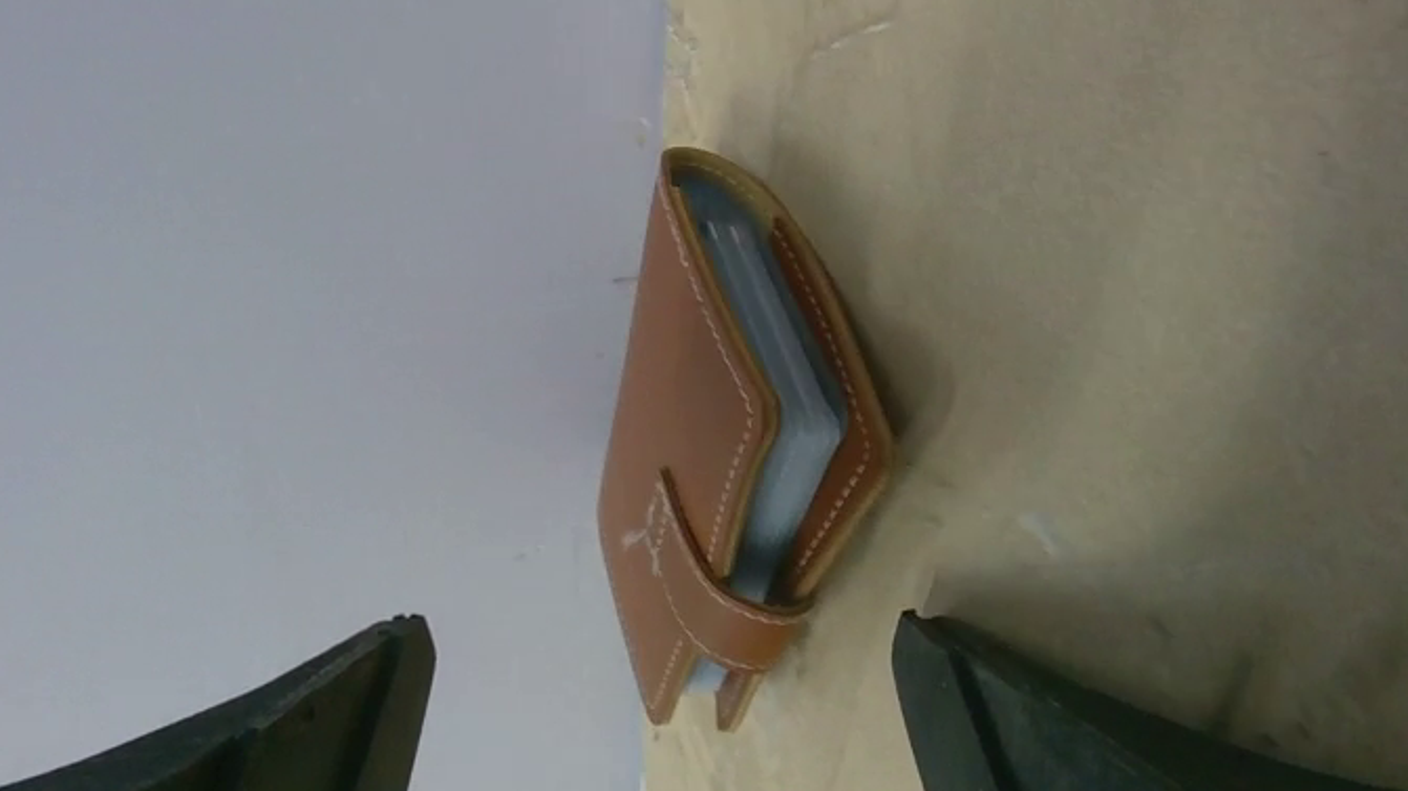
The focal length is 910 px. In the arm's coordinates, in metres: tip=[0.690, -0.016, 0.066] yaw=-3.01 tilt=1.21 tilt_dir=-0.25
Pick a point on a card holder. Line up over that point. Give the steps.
Card holder: at (739, 435)
Spot straight below the gripper: (834, 577)
Offset right in the image ≈ -0.007 m
Offset up in the image ≈ 0.027 m
Image right, in the arm's axes = (cos(yaw), sin(yaw)) = (cos(-3.01), sin(-3.01)) = (-0.991, -0.131)
Image up, in the arm's axes = (-sin(yaw), cos(yaw)) = (0.131, -0.991)
Move = offset right × image right + offset up × image up = -0.007 × (-0.991, -0.131) + 0.027 × (0.131, -0.991) = (0.010, -0.026) m
New position = tip + move = (0.690, -0.016) + (0.010, -0.026) = (0.700, -0.042) m
Length of the move = √(0.010² + (-0.026)²) = 0.028 m
Lined up before moving (within 0.02 m)? 0.028 ≥ 0.02, so no
